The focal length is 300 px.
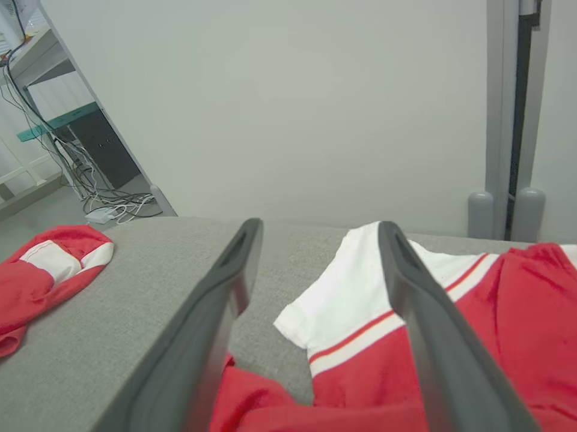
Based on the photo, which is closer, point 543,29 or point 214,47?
point 543,29

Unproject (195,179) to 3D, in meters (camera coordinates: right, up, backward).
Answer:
(-0.266, 0.107, -0.880)

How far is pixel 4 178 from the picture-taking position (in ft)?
7.07

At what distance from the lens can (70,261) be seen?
0.39 meters

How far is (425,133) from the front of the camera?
0.44m

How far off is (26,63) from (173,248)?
4.104ft

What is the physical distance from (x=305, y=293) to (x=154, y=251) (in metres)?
0.24

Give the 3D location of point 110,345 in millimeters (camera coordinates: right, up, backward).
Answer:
(-151, -111, -266)

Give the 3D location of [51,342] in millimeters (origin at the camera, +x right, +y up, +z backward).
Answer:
(-223, -120, -296)

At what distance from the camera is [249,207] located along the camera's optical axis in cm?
81.2

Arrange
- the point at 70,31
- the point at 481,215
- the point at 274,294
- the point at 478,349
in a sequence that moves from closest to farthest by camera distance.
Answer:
the point at 478,349
the point at 274,294
the point at 481,215
the point at 70,31

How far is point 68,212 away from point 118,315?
6.323ft

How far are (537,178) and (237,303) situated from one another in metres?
0.50

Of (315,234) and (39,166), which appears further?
(39,166)

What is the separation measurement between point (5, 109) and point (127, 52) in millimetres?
2113

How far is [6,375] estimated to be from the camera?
27.7 centimetres

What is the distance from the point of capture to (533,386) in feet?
0.43

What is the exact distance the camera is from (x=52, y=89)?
1946 mm

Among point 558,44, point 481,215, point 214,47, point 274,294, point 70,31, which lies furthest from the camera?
point 70,31

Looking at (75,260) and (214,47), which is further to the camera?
(214,47)

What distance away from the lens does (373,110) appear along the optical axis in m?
0.47

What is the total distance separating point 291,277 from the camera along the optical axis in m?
0.27

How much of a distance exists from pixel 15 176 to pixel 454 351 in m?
2.90
